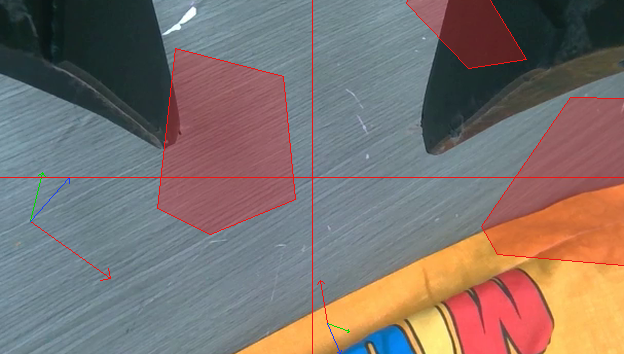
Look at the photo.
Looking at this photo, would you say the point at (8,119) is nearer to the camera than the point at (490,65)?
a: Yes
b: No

b

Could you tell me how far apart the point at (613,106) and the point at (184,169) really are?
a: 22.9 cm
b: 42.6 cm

b

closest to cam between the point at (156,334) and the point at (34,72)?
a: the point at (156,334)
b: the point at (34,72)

b

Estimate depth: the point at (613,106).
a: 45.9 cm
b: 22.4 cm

a

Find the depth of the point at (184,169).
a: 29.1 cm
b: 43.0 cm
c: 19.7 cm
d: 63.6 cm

a

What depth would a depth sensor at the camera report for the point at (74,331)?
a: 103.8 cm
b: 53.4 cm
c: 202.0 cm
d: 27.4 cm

d

